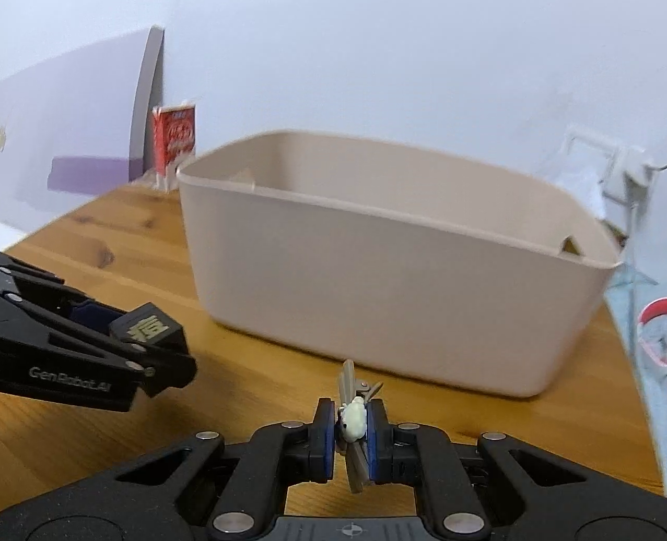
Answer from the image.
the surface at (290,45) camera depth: 603mm
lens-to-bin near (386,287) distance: 210mm
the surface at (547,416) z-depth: 229mm
